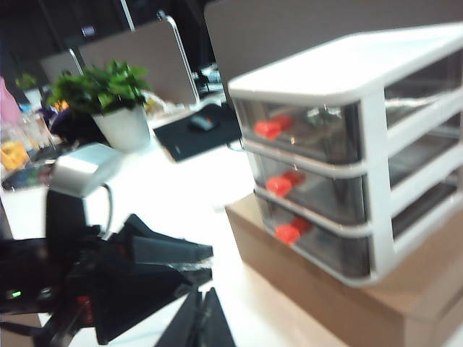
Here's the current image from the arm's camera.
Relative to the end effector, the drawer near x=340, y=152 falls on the right.
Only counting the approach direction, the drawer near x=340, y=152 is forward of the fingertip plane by 13 centimeters.
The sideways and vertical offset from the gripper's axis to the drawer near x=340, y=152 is 8 centimeters to the right and 2 centimeters down.
